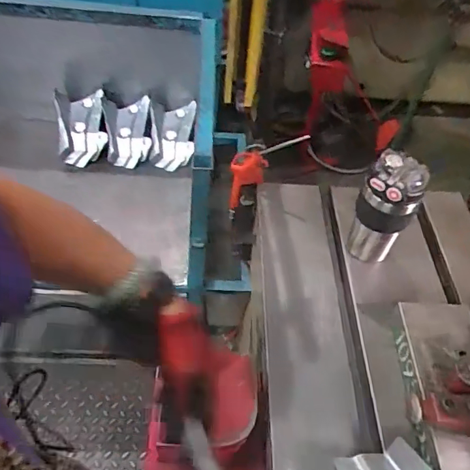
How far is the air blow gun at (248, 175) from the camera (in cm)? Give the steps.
Endpoints: (236, 154), (234, 210)
Physical size ≈ 10.6 cm
Apparent size = √((236 - 234)² + (210 - 154)²) = 56 px
Focal length ≈ 460 px
Depth = focal length · physical size / apparent size = 460 · 10.6 / 56 = 87.1 cm
